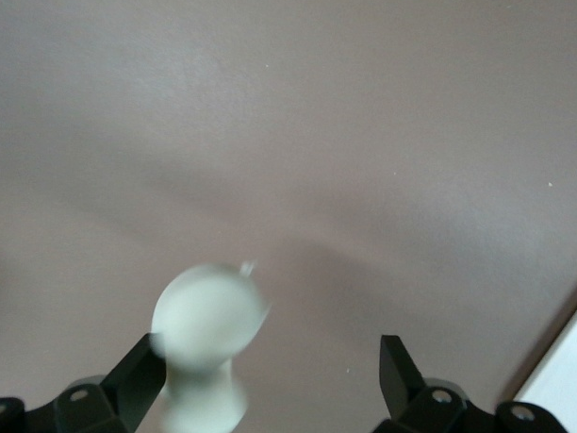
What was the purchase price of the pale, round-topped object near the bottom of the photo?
The photo does not show what the object's purchase price was, so I cannot tell.
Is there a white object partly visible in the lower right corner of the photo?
Yes, part of a white object is visible in the lower right corner.
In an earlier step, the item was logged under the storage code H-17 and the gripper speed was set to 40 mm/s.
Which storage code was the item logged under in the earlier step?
The item was logged under the storage code H-17.
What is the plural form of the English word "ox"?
Oxen
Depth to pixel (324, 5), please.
285 millimetres, roughly.
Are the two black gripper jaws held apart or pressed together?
Held apart
